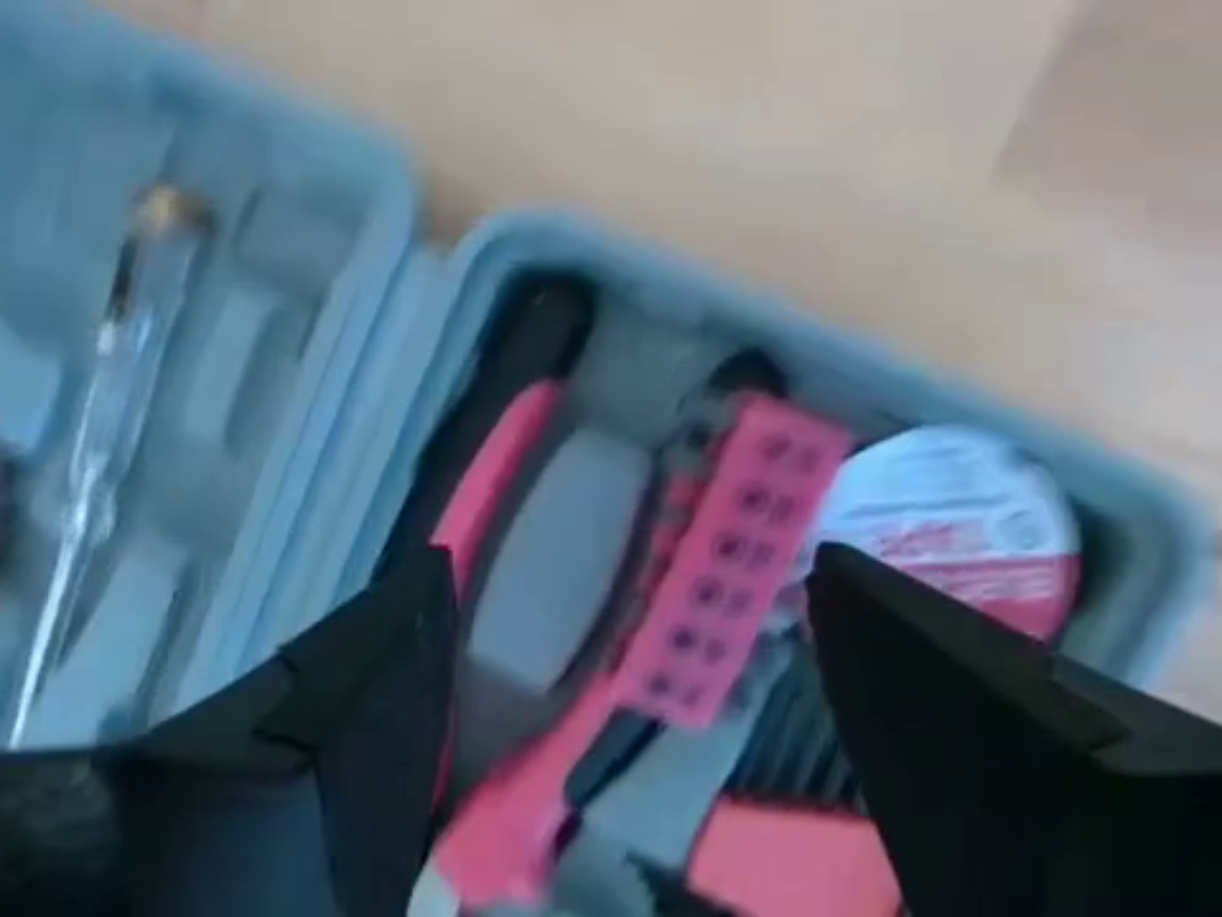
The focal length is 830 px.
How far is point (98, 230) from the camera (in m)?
0.164
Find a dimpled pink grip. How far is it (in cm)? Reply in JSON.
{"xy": [782, 454], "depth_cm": 12.7}
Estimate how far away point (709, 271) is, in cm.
15.3
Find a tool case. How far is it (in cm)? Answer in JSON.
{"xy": [6, 110], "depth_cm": 16.9}
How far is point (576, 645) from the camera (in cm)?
14.6
